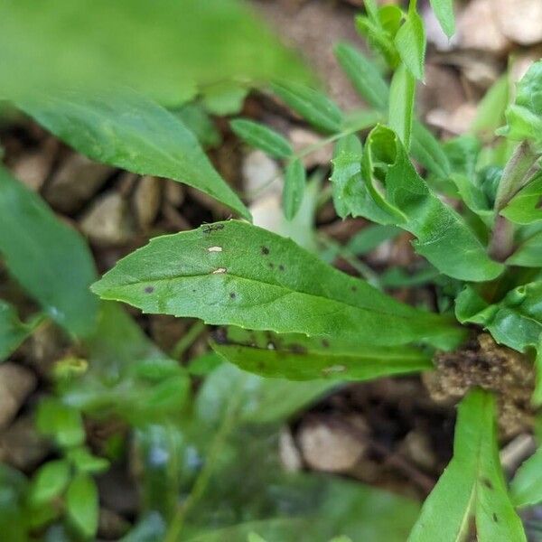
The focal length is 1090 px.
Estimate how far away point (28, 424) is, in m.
0.264
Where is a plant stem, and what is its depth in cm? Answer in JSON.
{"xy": [516, 174], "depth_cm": 20.1}
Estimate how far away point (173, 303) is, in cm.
19.8
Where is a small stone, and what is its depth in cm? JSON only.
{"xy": [76, 182], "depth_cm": 27.2}
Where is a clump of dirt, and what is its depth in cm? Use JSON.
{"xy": [489, 378], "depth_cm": 22.9}
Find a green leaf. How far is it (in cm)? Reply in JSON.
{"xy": [263, 288], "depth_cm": 20.6}
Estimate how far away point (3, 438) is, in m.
0.261
